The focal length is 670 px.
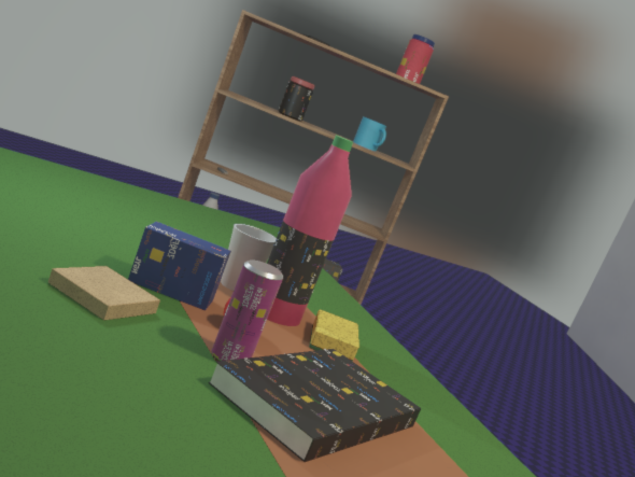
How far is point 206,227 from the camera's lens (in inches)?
59.41

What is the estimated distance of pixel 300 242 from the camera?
1060mm

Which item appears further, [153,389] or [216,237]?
[216,237]

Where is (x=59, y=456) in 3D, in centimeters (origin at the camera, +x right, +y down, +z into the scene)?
(-22.0, 18.5, 57.6)

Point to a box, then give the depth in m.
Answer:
(179, 265), 1.012 m

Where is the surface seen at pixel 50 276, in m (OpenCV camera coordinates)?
(-0.354, 0.050, 0.908)

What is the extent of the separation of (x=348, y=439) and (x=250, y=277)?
0.232 meters

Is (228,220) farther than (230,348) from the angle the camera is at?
Yes

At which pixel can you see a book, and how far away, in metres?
[314, 401], 0.792 metres

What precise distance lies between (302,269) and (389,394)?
0.868 ft

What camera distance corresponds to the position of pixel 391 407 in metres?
0.858

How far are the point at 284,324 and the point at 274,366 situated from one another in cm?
24.6

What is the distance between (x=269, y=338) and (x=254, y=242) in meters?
0.191

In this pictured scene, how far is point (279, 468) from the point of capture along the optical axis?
0.681 metres

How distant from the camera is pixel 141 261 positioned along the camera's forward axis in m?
1.014

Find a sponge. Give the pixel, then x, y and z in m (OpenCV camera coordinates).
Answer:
(335,334), at (0.028, 0.149, 1.043)

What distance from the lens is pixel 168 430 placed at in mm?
675

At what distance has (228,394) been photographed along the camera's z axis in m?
0.784

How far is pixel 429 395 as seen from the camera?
40.79 inches

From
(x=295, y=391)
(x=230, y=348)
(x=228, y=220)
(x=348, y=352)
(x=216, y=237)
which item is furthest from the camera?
(x=228, y=220)
